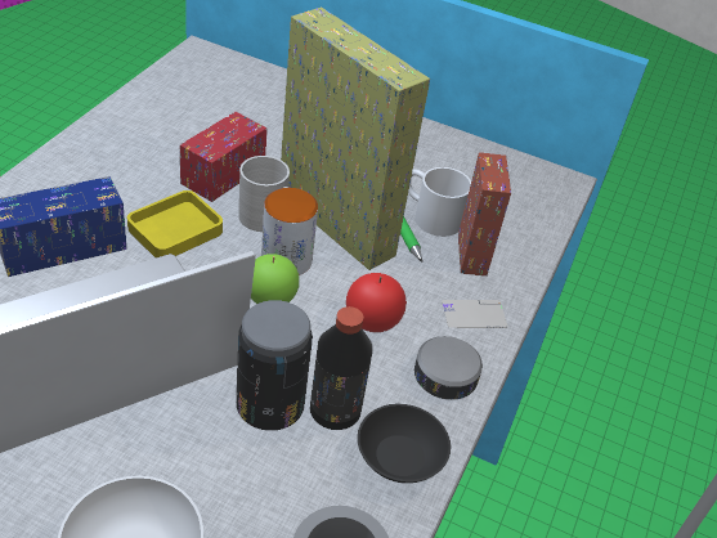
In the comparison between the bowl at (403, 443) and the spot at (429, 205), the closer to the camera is the bowl at (403, 443).
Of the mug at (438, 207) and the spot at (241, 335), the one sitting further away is the mug at (438, 207).
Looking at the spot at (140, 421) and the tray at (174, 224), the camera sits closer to the spot at (140, 421).
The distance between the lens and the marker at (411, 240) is 1.36 m.
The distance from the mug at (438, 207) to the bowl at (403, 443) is 0.40 m.
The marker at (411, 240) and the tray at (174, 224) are 0.35 m apart.
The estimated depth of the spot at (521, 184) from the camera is 1.52 m.
